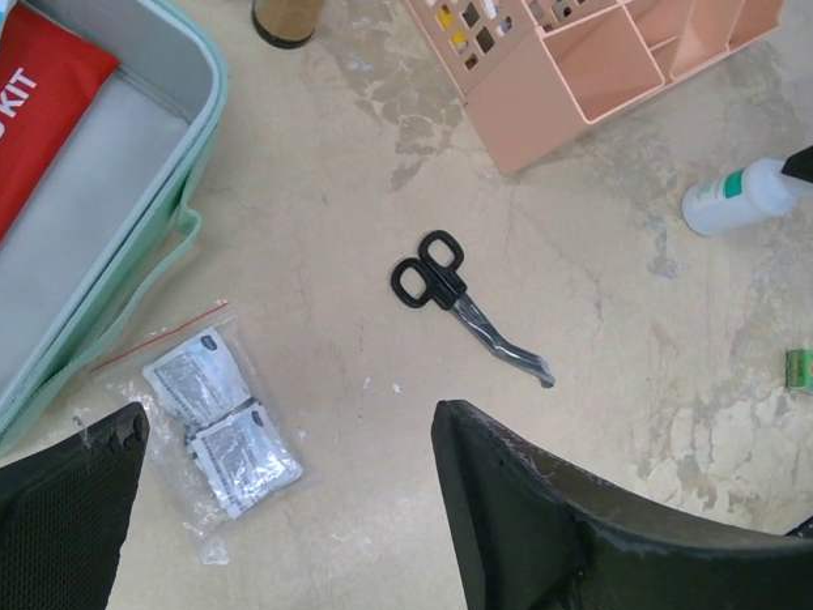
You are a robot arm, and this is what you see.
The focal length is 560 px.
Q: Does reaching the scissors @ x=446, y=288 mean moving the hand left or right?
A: right
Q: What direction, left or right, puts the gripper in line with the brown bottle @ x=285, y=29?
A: left
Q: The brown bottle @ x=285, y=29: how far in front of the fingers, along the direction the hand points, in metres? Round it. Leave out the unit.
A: 0.31
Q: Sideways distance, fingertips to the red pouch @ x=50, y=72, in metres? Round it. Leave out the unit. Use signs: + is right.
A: -0.15
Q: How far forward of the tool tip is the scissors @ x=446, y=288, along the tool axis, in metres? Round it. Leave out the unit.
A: 0.20
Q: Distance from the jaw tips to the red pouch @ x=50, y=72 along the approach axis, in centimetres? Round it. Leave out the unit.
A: 23
